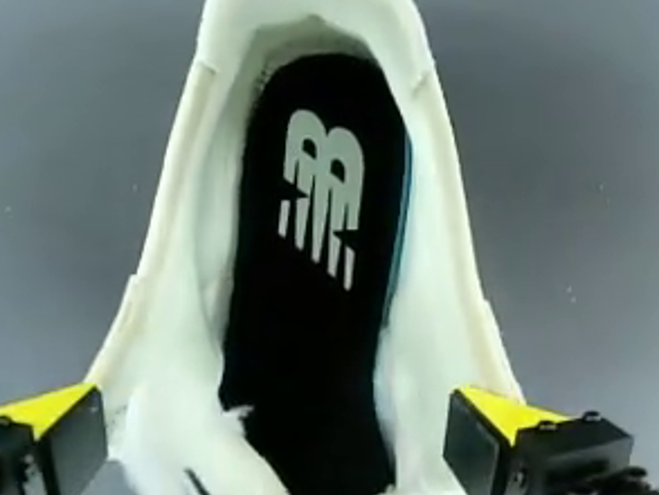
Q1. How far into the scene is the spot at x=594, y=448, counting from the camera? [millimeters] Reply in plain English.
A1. The camera is 67 millimetres from the spot at x=594, y=448.

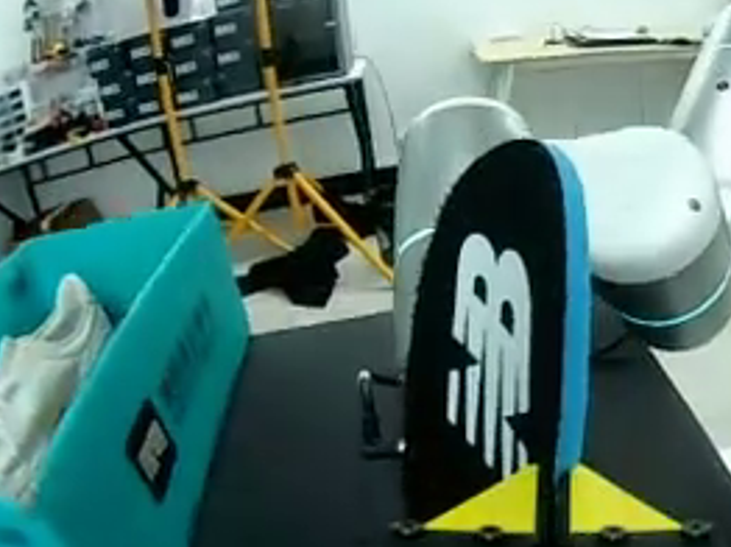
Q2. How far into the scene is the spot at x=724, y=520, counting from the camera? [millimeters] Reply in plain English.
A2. The camera is 314 millimetres from the spot at x=724, y=520.

